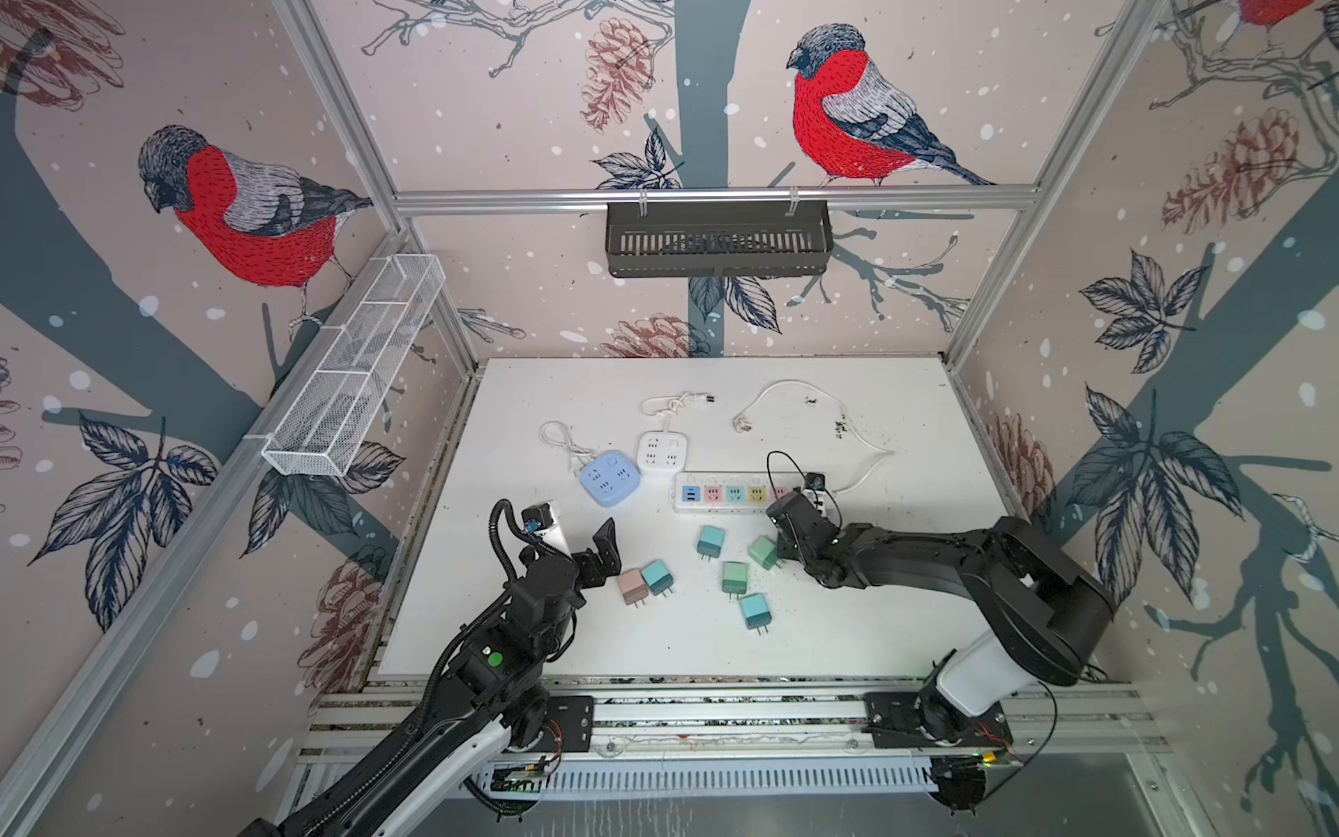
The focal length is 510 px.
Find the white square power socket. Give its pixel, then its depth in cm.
(657, 450), 103.9 cm
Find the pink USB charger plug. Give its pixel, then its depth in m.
(632, 587), 0.862 m
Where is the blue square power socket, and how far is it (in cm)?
(611, 477), 100.1 cm
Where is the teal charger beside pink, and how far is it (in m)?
(657, 577), 0.874 m
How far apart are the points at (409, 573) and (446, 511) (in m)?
0.125
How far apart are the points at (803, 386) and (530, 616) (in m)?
0.790
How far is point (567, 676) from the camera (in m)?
0.817
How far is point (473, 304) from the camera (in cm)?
115.2
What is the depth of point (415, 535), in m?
1.005
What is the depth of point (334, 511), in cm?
82.1
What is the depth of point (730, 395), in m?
1.149
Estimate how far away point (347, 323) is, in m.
0.794
